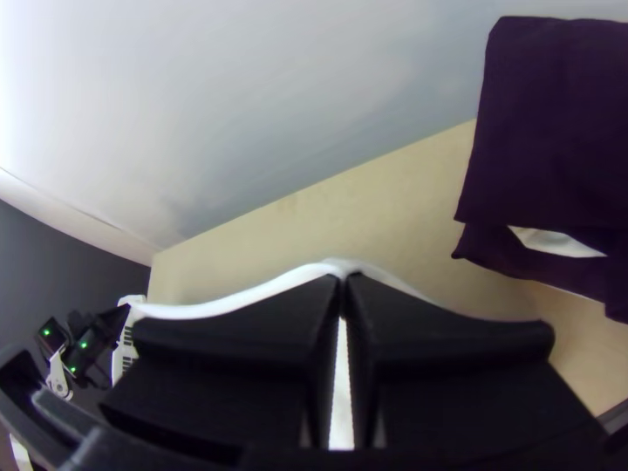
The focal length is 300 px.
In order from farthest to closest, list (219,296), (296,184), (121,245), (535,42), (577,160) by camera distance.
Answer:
(121,245)
(296,184)
(219,296)
(535,42)
(577,160)

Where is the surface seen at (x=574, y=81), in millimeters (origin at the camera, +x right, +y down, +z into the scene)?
(132, -75, 94)

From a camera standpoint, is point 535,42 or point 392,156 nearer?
point 535,42

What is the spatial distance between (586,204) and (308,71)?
1.247 ft

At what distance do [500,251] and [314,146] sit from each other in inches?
16.73

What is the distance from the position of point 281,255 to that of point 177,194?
47.3 cm

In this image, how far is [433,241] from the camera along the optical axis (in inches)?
10.95

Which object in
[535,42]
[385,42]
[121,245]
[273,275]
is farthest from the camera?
[121,245]

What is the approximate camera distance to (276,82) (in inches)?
15.59

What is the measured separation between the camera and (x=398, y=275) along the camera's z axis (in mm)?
295

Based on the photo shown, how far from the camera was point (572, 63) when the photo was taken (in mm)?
94

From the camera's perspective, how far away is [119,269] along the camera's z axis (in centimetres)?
149.4

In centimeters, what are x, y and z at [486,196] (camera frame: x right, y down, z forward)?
(9.5, -2.0, 14.6)

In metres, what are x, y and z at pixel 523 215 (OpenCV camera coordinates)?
(0.110, -0.008, 0.131)

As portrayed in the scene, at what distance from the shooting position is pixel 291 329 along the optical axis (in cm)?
5.3

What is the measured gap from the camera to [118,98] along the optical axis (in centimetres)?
41.1

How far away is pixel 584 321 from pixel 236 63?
499 millimetres

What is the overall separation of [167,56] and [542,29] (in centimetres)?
45.0

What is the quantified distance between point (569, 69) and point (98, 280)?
6.252ft

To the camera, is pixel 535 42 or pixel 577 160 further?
pixel 535 42

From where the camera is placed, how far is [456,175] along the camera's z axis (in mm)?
278

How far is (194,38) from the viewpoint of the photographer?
319 millimetres

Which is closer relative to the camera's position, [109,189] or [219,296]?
[219,296]
